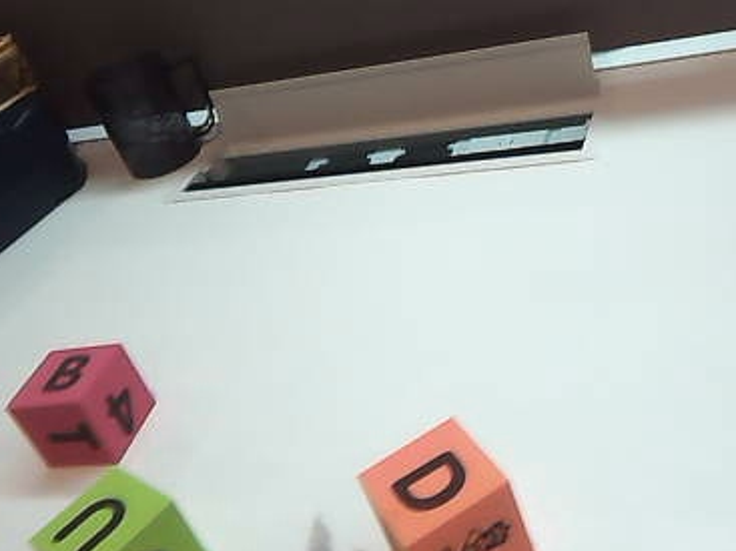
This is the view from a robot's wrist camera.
Depth check: is the orange block @ <448, 517> in front of the surface at <380, 289> from the camera's point of view?
A: Yes B: No
A

How far is it from the surface at <91, 33> over to the surface at <418, 177>?
A: 2.505 m B: 1.364 m C: 0.743 m D: 0.405 m
D

Guess how far the surface at <155, 407> is from the lens.
A: 0.311 m B: 0.584 m
B

What is the depth value of the surface at <323, 249>?
A: 1.162 m B: 0.679 m
B

Which of the surface at <91, 33> or the surface at <470, 237> is the shorter distance from the camera?
A: the surface at <470, 237> B: the surface at <91, 33>
A

